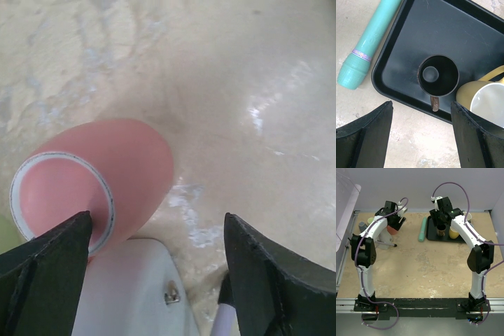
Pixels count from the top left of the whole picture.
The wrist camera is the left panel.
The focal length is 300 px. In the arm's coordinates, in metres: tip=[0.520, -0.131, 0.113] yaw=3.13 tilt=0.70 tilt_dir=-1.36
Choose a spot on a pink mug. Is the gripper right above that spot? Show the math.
Pink mug: pixel (111, 164)
Going straight down, the gripper lands at: (184, 181)
Error right in the image ≈ -0.021 m
Error up in the image ≈ 0.027 m
Image right, in the arm's axes = (cos(yaw), sin(yaw)) = (cos(3.13), sin(3.13)) = (-1.000, 0.012)
Image up, in the arm's axes = (-sin(yaw), cos(yaw)) = (-0.012, -1.000)
Move = error right × image right + error up × image up = -0.021 × (-1.000, 0.012) + 0.027 × (-0.012, -1.000) = (0.021, -0.027) m
Goal = tip + move = (0.520, -0.131) + (0.021, -0.027) = (0.541, -0.158) m
Length of the move = √(0.021² + (-0.027)²) = 0.034 m
Lined up (within 0.02 m)? 0.034 ≥ 0.02, so no
